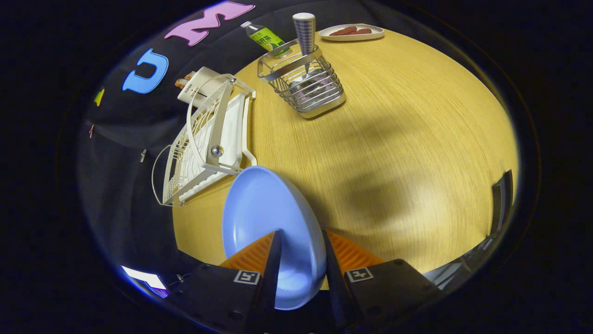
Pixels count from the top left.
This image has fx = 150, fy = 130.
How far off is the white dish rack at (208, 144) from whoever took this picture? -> 15.8 centimeters
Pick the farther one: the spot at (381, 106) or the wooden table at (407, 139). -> The spot at (381, 106)
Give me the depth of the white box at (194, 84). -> 28.2 centimeters
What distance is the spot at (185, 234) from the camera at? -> 36.5 centimeters
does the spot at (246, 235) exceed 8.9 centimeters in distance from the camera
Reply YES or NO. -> YES
